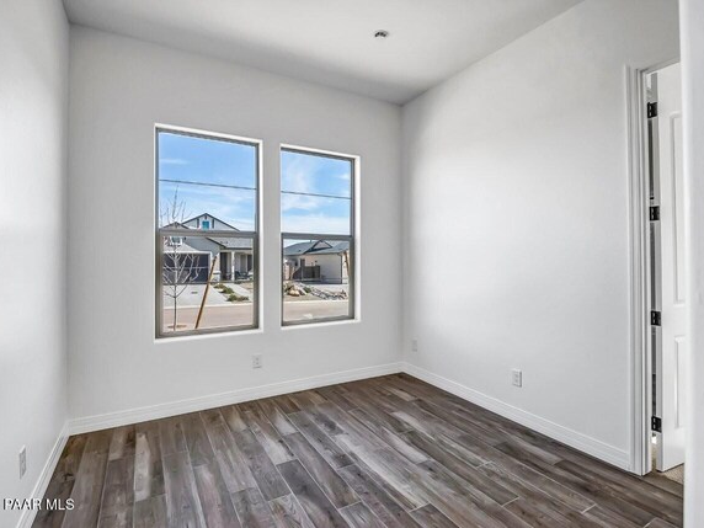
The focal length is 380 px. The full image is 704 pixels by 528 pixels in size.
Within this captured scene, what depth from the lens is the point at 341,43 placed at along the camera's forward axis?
2985 mm

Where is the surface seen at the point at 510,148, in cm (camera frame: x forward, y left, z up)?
(299, -124, 91)

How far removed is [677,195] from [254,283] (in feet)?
10.3

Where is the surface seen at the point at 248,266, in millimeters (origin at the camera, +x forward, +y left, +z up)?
(3461, 954, -22)

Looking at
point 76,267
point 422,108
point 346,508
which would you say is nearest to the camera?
point 346,508

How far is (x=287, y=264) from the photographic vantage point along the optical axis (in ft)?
12.1

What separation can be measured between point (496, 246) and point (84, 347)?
10.6 feet

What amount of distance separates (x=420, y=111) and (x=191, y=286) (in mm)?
2817

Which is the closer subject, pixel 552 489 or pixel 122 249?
pixel 552 489

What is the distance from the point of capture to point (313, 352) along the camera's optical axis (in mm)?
3668

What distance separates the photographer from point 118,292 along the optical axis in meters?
2.82

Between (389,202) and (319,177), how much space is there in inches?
32.3

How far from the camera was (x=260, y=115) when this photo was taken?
11.1 feet

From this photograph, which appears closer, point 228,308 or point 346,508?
point 346,508

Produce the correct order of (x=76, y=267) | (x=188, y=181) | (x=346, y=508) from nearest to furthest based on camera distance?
(x=346, y=508) < (x=76, y=267) < (x=188, y=181)

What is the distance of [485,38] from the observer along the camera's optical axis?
2.92 meters

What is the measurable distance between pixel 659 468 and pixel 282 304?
9.60 feet

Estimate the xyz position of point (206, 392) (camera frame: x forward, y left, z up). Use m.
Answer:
(3.14, 1.22, -1.07)

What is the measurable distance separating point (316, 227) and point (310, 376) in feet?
4.82

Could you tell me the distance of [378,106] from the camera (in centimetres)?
405

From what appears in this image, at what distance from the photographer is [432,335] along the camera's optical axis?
3.79 m

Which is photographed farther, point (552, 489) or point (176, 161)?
point (176, 161)

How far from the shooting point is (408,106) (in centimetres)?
410
